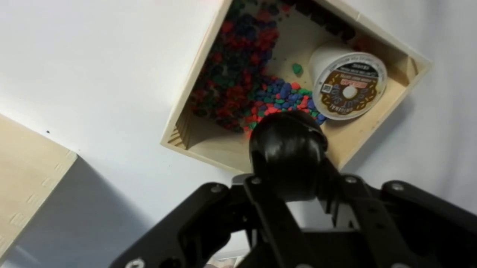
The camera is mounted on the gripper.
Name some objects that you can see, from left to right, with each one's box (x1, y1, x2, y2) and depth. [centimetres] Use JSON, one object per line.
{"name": "wooden box", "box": [0, 114, 77, 266], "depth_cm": 22.5}
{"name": "wooden box", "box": [161, 0, 432, 173], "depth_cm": 20.6}
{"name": "small colored pebble", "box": [221, 21, 234, 33], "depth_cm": 20.5}
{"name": "small colored pebble", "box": [292, 63, 303, 74], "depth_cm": 22.8}

